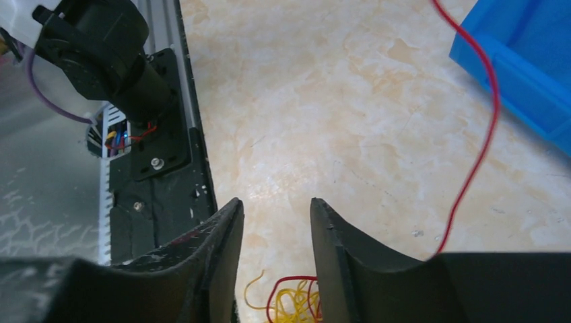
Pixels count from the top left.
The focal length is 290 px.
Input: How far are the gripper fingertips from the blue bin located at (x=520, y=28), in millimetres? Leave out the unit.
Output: 288
